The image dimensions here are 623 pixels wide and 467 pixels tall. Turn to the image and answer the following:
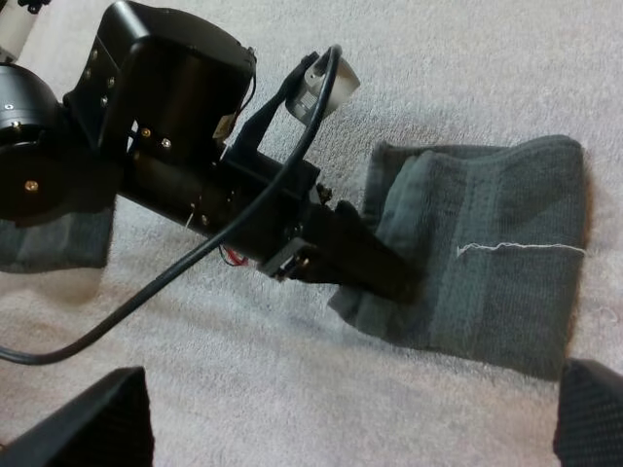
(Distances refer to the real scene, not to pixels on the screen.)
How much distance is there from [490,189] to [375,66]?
0.135 m

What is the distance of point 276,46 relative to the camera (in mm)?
487

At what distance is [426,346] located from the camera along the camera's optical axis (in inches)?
14.08

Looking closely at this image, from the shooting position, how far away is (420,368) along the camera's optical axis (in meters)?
0.360

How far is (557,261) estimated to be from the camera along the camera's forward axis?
334mm

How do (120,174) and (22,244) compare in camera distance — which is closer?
(120,174)

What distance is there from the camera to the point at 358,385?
37.5 centimetres

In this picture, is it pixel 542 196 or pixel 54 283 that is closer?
pixel 542 196

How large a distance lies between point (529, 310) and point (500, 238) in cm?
4.7

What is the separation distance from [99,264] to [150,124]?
0.290 metres

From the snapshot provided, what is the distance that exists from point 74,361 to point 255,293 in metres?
0.182

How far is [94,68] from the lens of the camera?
25.4 cm

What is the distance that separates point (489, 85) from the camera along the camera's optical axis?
395 mm

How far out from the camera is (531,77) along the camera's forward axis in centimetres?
38.5

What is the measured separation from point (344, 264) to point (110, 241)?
0.930ft

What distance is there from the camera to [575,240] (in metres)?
0.335

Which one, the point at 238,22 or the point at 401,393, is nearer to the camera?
the point at 401,393

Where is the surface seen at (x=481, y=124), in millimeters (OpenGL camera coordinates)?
(106, 78, -390)

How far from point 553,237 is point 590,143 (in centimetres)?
6.7

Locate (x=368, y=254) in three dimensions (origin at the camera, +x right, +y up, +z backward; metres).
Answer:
(0.027, -0.007, -0.325)

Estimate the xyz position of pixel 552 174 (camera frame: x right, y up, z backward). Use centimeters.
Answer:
(13.6, 4.0, -34.8)
